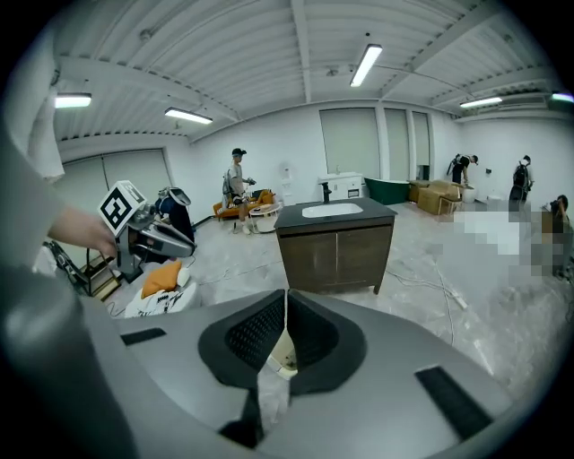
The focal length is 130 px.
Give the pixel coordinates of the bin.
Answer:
(282,363)

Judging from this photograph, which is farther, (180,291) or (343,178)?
(343,178)

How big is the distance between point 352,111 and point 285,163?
2245 mm

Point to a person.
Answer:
(238, 184)

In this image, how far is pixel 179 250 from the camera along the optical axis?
0.689 ft

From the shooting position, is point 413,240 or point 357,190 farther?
point 357,190

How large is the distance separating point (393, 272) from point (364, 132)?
136.35 inches

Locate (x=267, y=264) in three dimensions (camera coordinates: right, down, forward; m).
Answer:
(-0.269, 0.478, 1.695)

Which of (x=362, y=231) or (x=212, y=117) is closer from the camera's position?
(x=362, y=231)

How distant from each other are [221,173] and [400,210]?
4863 mm

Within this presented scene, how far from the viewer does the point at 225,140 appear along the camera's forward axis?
3.36 m

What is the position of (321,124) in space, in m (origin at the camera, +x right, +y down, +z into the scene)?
(0.828, -2.600, 2.931)

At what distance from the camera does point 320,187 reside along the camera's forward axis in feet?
11.48

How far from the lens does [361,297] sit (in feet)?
3.38

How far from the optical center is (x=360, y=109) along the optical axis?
8.585 ft

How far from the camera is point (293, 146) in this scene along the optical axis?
320.9 cm

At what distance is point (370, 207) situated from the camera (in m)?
0.89

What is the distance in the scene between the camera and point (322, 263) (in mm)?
922

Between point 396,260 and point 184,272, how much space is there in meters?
2.31
